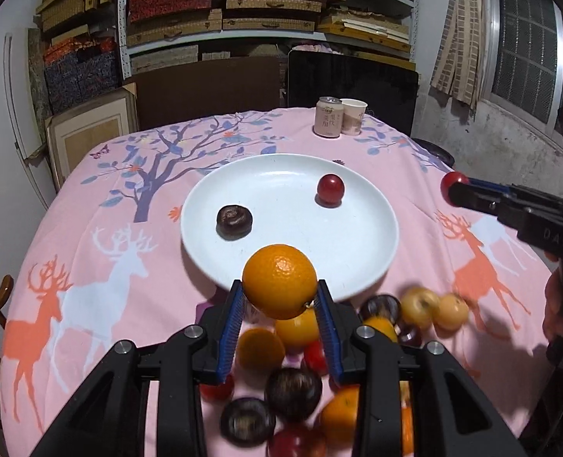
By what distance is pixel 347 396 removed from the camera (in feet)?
0.432

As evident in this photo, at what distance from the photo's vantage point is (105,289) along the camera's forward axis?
0.673ft

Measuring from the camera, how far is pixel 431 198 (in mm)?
338

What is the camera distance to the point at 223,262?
242mm

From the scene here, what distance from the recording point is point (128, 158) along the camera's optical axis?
431 mm

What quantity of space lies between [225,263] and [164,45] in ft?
4.373

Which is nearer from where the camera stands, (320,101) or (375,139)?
(320,101)

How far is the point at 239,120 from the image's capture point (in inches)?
22.39

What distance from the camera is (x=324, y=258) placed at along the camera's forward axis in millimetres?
257

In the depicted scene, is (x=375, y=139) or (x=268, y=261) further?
(x=375, y=139)

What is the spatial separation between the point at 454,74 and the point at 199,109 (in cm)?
159.0

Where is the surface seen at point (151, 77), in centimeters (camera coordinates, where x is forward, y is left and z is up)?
(96.3, 70.6, 82.6)

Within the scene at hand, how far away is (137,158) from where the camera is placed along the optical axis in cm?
42.8

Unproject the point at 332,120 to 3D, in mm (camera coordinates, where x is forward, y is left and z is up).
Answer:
(498, -117, 247)

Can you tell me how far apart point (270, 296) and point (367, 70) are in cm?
158.9

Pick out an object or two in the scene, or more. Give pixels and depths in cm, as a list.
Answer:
- white plate [359,244]: 27.2 cm
- small red fruit [331,189]: 30.5 cm
- drink can [328,116]: 49.2 cm
- dark brown fruit [234,221]: 26.3 cm
- paper cup [353,116]: 51.4 cm

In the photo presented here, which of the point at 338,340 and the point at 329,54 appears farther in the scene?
the point at 329,54

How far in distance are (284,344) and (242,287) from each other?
0.312ft
